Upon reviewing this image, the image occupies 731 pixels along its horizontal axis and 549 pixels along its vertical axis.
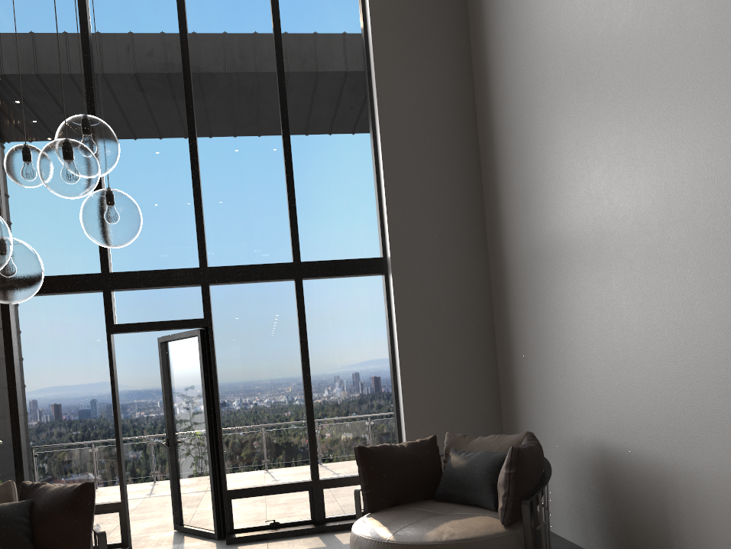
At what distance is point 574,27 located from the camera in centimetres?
473

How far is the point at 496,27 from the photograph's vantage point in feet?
20.1

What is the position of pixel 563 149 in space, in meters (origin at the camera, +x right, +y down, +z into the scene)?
(1.40, -0.87, 4.91)

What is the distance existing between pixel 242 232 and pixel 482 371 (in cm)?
262

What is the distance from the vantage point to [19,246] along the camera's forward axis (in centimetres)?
241

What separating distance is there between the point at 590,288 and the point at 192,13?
4.54 meters

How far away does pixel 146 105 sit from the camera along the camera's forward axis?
6479 mm

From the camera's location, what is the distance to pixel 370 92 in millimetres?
6728

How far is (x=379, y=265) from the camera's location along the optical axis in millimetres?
6475

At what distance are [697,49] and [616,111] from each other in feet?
2.48

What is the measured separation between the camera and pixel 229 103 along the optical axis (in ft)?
21.7

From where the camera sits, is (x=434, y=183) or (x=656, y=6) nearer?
(x=656, y=6)

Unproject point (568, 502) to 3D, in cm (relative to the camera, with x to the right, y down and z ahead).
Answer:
(156, 173, 490)

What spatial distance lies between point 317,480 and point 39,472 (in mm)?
2477

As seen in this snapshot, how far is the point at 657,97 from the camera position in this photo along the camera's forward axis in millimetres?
3795

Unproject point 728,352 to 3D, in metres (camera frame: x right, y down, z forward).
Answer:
(1.76, 0.38, 3.21)

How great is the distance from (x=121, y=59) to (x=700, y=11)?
4.97m

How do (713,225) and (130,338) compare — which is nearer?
(713,225)

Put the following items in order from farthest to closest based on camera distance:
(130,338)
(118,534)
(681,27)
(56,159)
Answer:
(130,338)
(118,534)
(681,27)
(56,159)

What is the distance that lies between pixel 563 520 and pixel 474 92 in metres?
4.04

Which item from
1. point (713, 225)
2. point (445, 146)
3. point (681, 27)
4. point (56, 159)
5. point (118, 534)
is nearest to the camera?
point (56, 159)

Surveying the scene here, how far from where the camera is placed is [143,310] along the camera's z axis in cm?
617

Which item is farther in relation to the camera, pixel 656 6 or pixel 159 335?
pixel 159 335
